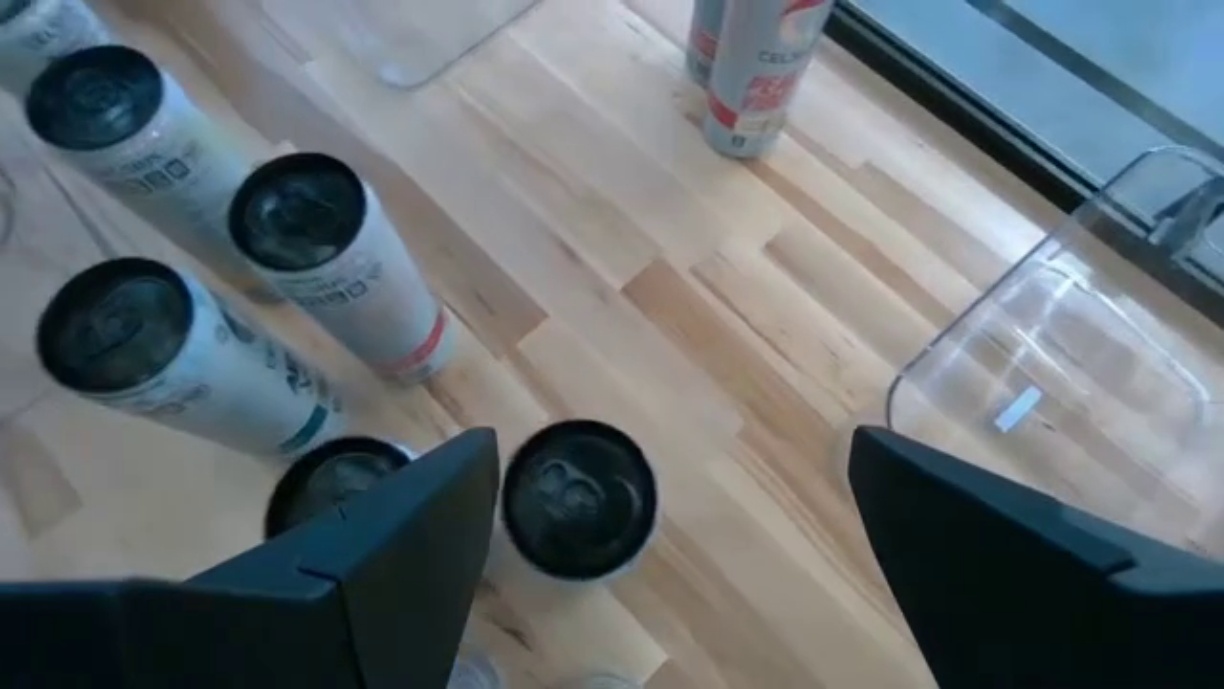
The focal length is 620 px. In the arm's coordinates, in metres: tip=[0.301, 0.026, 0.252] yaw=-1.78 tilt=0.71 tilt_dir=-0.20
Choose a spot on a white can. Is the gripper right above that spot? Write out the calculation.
White can: at (35, 39)
Going straight down, the gripper lands at: (656, 507)
Offset right in the image ≈ -0.281 m
Offset up in the image ≈ 0.208 m
Image right, in the arm's axes = (cos(yaw), sin(yaw)) = (cos(-1.78), sin(-1.78)) = (-0.208, -0.978)
Image up, in the arm's axes = (-sin(yaw), cos(yaw)) = (0.978, -0.208)
Move = offset right · image right + offset up · image up = -0.281 · (-0.208, -0.978) + 0.208 · (0.978, -0.208) = (0.262, 0.232) m
New position = tip + move = (0.301, 0.026) + (0.262, 0.232) = (0.563, 0.258) m
Distance to move = √(0.262² + 0.232²) = 0.350 m
Lined up (within 0.02 m)? 0.350 ≥ 0.02, so no
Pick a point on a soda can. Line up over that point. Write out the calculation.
Soda can: at (767, 46)
Going straight down, the gripper lands at: (656, 507)
Offset right in the image ≈ 0.070 m
Offset up in the image ≈ 0.254 m
Image right, in the arm's axes = (cos(yaw), sin(yaw)) = (cos(-1.78), sin(-1.78)) = (-0.208, -0.978)
Image up, in the arm's axes = (-sin(yaw), cos(yaw)) = (0.978, -0.208)
Move = offset right · image right + offset up · image up = 0.070 · (-0.208, -0.978) + 0.254 · (0.978, -0.208) = (0.234, -0.121) m
New position = tip + move = (0.301, 0.026) + (0.234, -0.121) = (0.535, -0.095) m
Distance to move = √(0.234² + (-0.121)²) = 0.263 m
Lined up already (within 0.02 m)? 0.263 ≥ 0.02, so no
